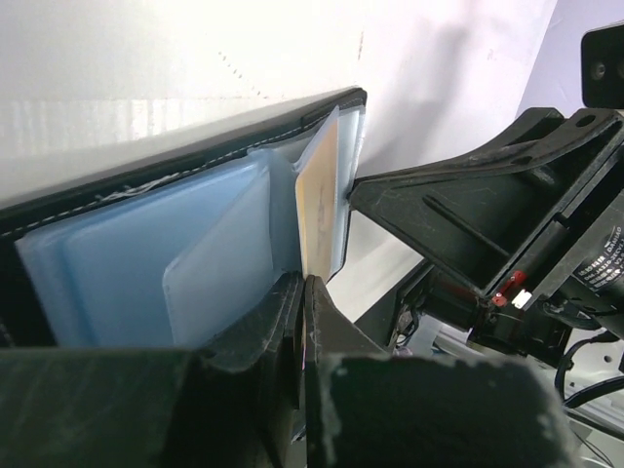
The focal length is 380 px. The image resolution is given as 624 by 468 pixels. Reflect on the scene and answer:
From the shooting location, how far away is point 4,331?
8.3 cm

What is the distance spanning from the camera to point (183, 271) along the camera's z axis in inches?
4.58

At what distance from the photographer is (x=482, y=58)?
1.036 ft

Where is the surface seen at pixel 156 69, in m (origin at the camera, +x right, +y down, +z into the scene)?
(-0.040, -0.042, 0.094)

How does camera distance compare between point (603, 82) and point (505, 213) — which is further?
point (603, 82)

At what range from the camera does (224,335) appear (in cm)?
8.5

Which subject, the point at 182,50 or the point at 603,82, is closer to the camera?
the point at 182,50

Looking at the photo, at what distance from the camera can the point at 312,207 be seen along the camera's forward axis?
5.93 inches

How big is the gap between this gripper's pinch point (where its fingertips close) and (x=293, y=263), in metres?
0.009

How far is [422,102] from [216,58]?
17.2cm

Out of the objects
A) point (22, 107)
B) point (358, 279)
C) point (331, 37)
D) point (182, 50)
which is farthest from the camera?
point (358, 279)

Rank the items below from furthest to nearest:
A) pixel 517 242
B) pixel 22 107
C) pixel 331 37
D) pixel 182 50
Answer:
1. pixel 517 242
2. pixel 331 37
3. pixel 182 50
4. pixel 22 107

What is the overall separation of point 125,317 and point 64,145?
47mm

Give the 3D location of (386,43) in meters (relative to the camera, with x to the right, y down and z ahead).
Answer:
(0.034, -0.093, 0.181)

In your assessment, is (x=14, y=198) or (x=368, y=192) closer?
(x=14, y=198)

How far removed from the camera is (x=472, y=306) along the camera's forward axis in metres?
0.411

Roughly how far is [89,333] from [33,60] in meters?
0.064

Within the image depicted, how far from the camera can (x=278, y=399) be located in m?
0.069

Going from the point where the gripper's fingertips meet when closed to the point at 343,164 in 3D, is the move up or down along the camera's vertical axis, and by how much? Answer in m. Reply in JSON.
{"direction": "up", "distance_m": 0.051}

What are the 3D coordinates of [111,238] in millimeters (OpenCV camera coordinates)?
(-50, 0, 92)

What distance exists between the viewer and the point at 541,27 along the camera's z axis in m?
0.480

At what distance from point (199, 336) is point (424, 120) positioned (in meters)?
0.206

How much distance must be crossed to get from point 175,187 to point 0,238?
0.039m

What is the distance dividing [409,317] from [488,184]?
28.0cm

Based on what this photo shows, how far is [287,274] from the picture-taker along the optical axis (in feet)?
0.449

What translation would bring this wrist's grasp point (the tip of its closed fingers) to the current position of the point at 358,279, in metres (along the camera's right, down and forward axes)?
(0.034, 0.013, 0.122)

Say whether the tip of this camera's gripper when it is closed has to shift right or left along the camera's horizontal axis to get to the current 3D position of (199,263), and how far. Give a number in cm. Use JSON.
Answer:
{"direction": "left", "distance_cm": 3.2}
